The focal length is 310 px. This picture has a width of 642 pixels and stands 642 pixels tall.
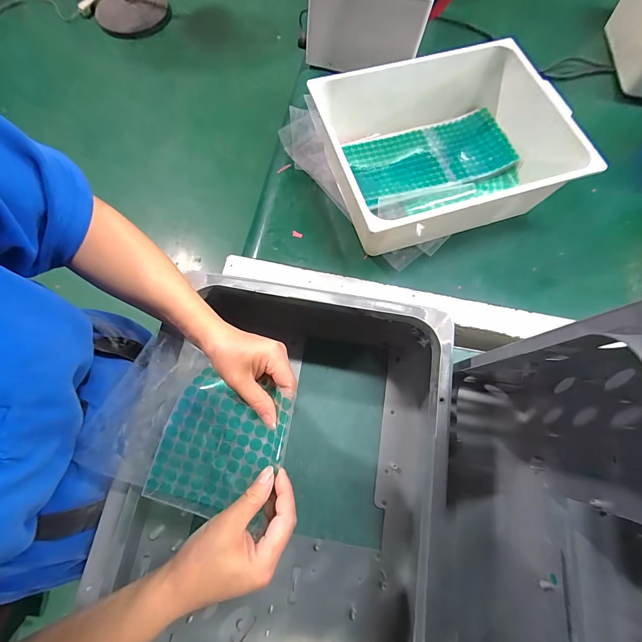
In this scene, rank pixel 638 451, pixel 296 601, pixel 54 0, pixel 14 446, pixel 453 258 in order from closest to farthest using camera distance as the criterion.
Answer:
pixel 14 446, pixel 638 451, pixel 296 601, pixel 453 258, pixel 54 0

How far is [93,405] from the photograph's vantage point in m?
0.333

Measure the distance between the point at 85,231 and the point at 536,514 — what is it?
615 millimetres

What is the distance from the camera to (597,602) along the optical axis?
1.360 ft

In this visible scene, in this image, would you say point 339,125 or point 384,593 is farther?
point 339,125

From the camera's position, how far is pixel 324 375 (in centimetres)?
46.6

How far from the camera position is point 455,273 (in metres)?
0.523

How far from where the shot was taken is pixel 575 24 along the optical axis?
0.782m

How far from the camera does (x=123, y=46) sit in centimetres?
180.2

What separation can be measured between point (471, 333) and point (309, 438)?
29.4cm

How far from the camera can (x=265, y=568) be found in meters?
0.232

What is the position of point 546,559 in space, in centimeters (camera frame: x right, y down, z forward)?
(28.0, 29.7, 38.7)

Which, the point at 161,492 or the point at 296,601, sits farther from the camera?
the point at 296,601

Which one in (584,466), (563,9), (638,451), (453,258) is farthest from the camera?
(563,9)

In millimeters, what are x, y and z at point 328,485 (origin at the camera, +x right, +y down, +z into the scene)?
(11, 226, 428)

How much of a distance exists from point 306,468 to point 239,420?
0.191 meters

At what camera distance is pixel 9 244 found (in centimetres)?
23.9

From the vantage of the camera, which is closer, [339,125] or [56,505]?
[56,505]

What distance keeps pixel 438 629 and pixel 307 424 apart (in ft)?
0.919

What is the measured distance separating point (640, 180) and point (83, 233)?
0.919m

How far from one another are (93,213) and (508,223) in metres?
0.603

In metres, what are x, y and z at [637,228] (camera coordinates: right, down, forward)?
(0.561, -0.163, 0.551)

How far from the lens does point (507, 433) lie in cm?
45.3
